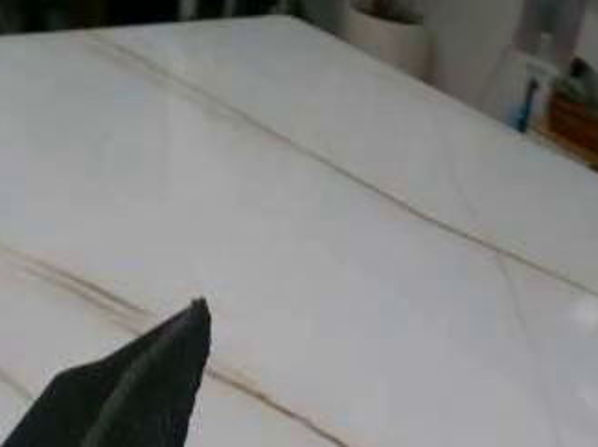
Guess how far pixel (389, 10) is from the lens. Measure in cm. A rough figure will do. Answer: Approx. 275 centimetres
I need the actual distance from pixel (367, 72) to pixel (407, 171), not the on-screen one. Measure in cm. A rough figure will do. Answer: Approx. 31 centimetres
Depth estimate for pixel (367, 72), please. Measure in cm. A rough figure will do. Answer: Approx. 98 centimetres
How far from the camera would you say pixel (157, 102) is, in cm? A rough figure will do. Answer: Approx. 78 centimetres
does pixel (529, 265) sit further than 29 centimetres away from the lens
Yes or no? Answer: Yes
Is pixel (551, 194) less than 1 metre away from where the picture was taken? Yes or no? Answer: Yes
